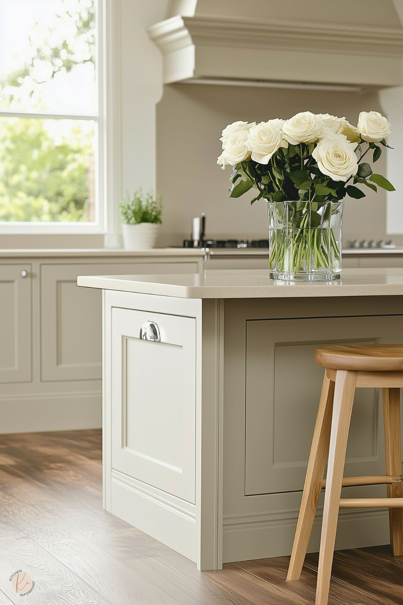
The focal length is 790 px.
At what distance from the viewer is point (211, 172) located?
16.6 feet

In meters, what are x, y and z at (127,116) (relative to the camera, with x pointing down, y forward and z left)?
(-1.13, 4.83, 0.45)

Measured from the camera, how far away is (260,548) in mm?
2361

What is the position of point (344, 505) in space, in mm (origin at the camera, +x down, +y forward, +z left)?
(514, 2012, -362)

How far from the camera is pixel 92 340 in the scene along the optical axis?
4223 millimetres

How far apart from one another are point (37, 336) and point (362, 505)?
8.13 ft

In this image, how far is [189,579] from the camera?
2.18m

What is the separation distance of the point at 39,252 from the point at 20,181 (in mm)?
888

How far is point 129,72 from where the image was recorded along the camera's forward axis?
481cm

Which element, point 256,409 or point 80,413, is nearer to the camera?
point 256,409

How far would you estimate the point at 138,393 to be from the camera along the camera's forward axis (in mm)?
2604

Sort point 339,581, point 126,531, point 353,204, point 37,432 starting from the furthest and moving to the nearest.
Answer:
point 353,204, point 37,432, point 126,531, point 339,581

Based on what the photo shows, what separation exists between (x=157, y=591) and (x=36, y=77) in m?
3.47

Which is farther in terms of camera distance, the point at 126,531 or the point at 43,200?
the point at 43,200

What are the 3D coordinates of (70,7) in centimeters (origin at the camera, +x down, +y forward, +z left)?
(-176, 473, 78)

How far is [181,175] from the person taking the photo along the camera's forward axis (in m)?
5.00

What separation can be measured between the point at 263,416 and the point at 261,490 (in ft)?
0.73

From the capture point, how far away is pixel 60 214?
483 centimetres

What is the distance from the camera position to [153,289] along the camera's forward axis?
7.34 ft

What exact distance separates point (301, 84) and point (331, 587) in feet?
11.7

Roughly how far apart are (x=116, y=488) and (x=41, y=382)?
1.52m

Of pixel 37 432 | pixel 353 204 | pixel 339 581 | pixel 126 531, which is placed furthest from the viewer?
pixel 353 204

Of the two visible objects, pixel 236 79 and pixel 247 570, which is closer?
pixel 247 570
